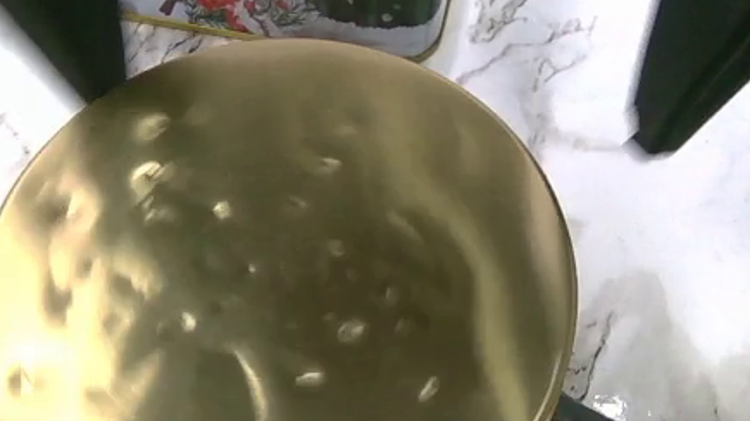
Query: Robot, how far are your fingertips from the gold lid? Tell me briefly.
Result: Around 0.06 m, I'd say.
